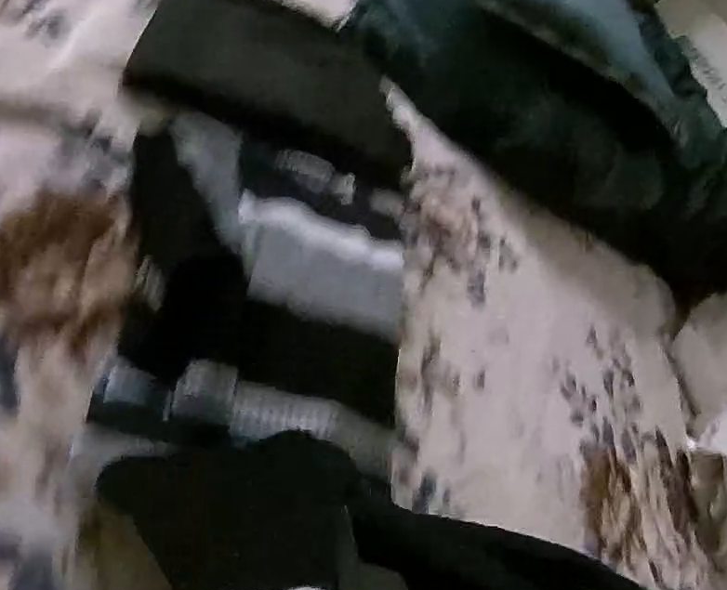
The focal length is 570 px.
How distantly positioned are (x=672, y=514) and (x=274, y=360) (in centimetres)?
56.1

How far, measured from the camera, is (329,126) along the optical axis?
52.7 centimetres

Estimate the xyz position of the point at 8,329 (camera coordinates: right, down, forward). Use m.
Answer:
(-0.205, 0.015, 0.286)

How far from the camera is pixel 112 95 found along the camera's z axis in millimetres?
430

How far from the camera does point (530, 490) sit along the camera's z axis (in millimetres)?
471

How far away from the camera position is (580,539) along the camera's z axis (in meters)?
0.476

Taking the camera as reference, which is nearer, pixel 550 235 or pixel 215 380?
pixel 215 380

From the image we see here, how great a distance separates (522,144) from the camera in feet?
2.167

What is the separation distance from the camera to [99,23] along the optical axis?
18.65 inches

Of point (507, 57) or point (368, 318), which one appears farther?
point (507, 57)

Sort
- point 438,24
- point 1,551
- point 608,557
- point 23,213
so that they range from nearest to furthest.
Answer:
point 1,551
point 23,213
point 608,557
point 438,24

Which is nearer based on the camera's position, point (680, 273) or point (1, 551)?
point (1, 551)

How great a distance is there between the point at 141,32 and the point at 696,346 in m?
0.829

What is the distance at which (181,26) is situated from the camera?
487 millimetres

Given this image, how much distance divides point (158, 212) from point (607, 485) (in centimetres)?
50.3

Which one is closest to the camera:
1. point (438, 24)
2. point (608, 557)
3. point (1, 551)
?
point (1, 551)

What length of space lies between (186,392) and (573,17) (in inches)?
25.39

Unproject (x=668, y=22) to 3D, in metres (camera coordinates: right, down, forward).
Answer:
(0.818, -0.728, 1.218)

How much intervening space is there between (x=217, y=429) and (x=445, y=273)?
1.063 feet

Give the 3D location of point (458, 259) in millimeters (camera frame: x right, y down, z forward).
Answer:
(98, -37, 580)

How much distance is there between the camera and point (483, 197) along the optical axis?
0.677 m

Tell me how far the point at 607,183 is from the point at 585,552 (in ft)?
1.483

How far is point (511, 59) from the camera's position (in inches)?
25.25
